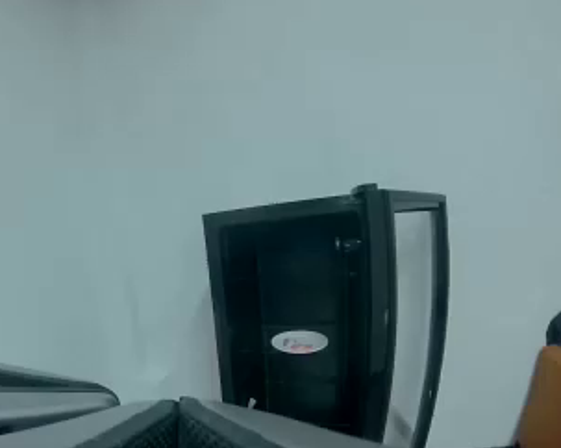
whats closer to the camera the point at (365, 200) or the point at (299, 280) the point at (365, 200)
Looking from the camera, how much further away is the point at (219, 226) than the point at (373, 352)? approx. 3.5 in
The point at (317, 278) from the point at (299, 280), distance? approx. 2.4 in
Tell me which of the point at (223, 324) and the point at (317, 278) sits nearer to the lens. the point at (223, 324)
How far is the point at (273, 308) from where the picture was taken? approx. 38.2 in
